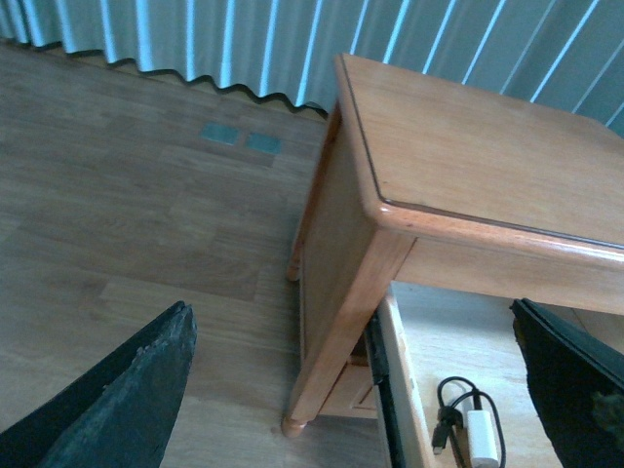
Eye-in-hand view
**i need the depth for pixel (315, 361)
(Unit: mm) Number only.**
484

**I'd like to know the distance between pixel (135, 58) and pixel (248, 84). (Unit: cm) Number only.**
46.8

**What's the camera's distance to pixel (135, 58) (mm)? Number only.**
1591

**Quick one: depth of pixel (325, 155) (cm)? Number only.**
68.9

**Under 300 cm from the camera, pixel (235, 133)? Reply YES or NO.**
YES.

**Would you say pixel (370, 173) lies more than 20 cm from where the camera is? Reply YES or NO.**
YES.

